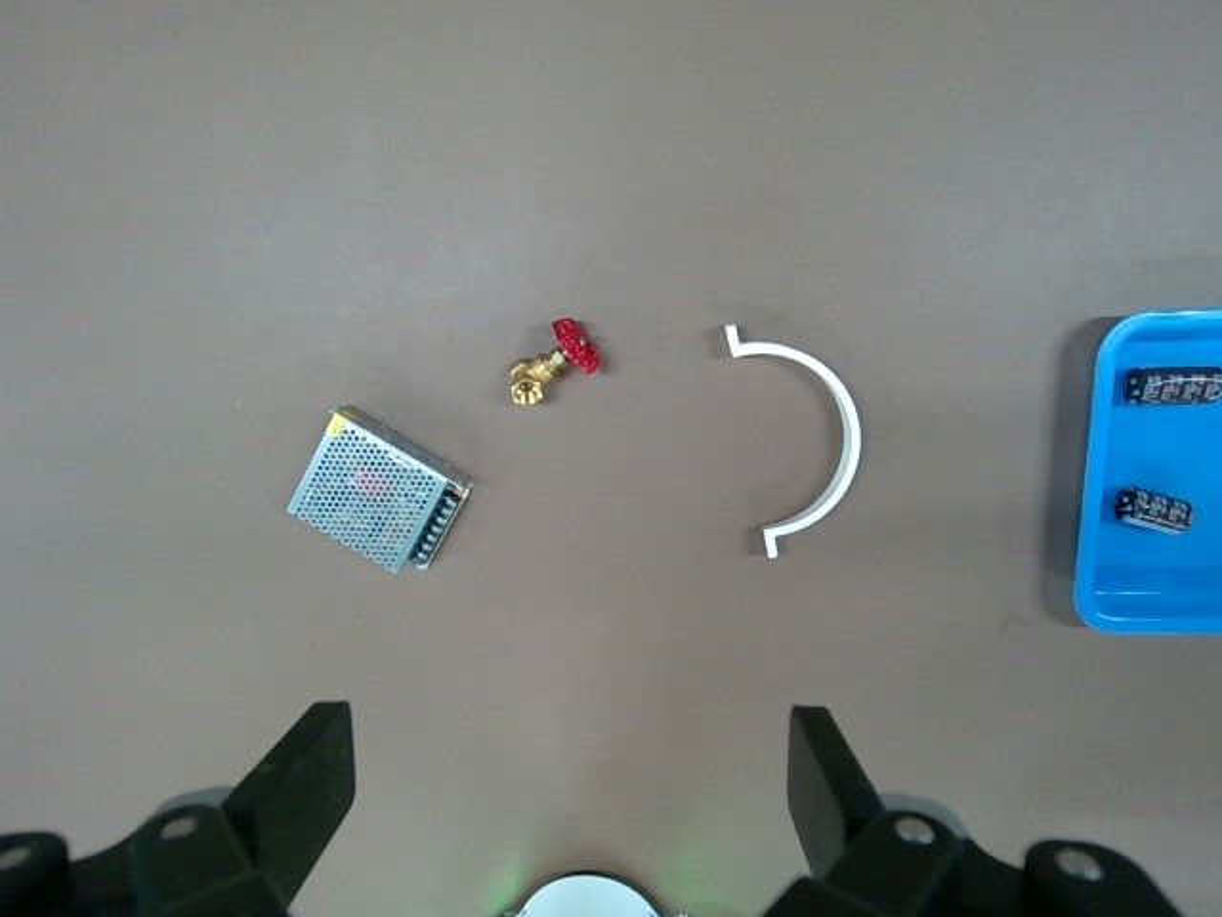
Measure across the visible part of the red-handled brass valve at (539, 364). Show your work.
True size ≈ 7.1 cm
Edge pixels: (512, 379), (588, 339)
Size in pixels = √((588 - 512)² + (379 - 339)²) = 86 px
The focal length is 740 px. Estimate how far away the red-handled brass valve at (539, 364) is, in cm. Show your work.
Distance = focal length × true size / size in pixels = 740 × 7.1 / 86 = 61.1 cm
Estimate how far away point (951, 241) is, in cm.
59.2
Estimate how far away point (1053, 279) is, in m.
0.593
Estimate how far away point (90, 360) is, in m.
0.653
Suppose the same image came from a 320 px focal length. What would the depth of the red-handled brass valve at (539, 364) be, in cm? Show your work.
Distance = focal length × true size / size in pixels = 320 × 7.1 / 86 = 26.4 cm
